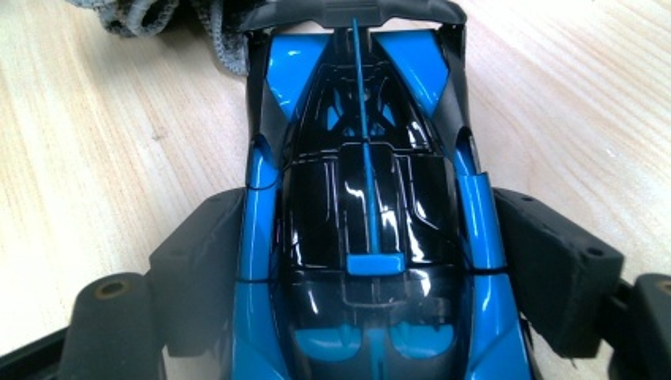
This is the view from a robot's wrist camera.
Compared with the toy car seen at (x=368, y=214), the cloth seen at (x=149, y=19) is farther from the lens by 5.4 cm.
The spot at pixel (x=200, y=78) appears at a camera distance of 13.9 cm.
From the spot at pixel (x=235, y=306) to the toy car seen at (x=368, y=214) it is 3.3 cm.
